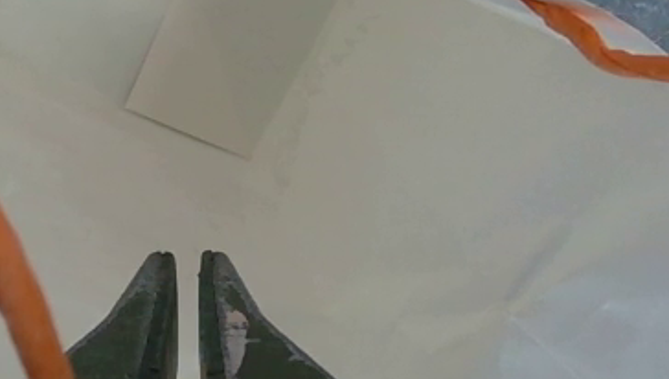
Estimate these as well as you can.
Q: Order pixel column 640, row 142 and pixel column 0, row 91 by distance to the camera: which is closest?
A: Pixel column 640, row 142 is closer to the camera.
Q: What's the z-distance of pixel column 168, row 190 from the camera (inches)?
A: It's 15 inches away.
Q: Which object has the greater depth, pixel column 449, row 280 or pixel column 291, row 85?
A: Pixel column 291, row 85 is further.
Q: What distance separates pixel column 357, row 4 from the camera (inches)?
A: The camera is 14 inches from pixel column 357, row 4.
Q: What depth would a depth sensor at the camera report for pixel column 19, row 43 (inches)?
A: Close to 13 inches.
